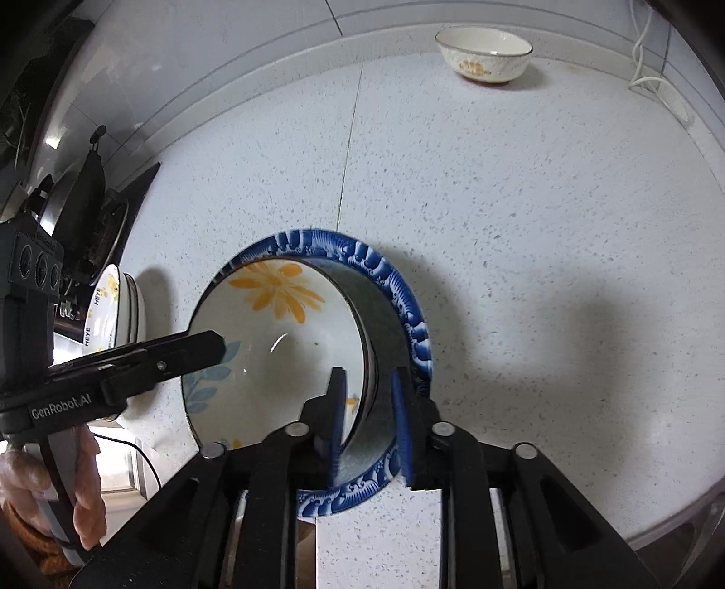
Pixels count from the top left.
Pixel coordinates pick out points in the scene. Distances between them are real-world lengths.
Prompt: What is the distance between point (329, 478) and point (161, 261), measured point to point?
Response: ~0.338 m

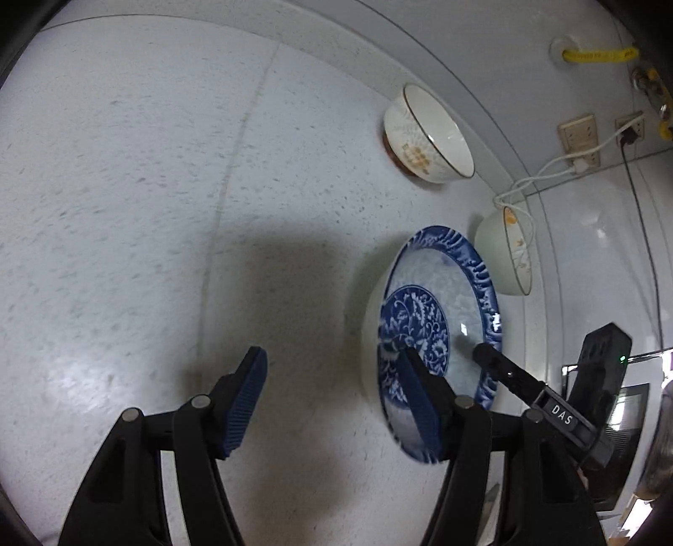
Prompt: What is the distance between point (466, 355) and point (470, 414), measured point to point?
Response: ~0.201 m

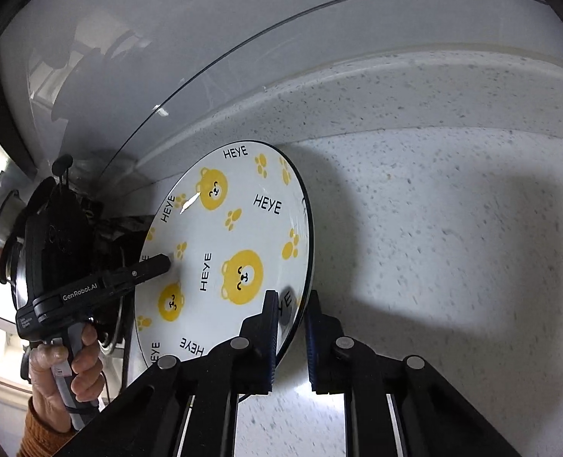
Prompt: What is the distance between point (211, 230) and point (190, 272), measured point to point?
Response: ~0.041 m

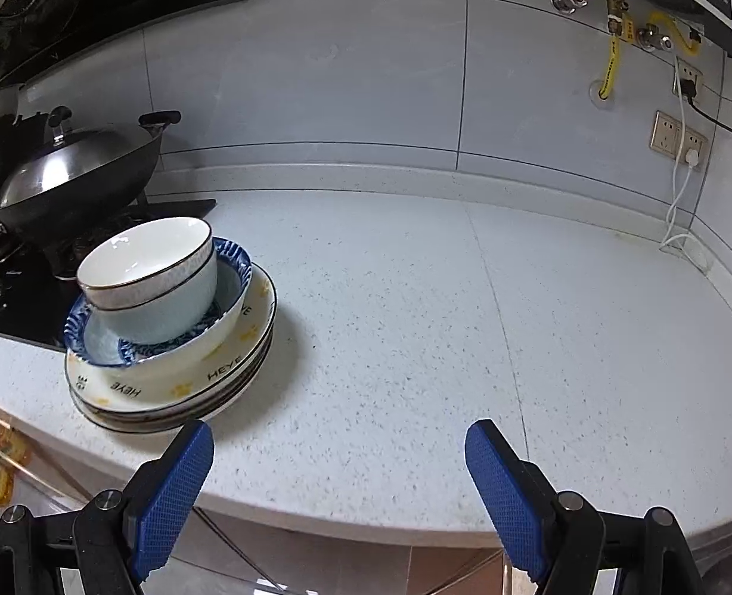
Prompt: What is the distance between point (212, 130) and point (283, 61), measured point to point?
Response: ~0.205 m

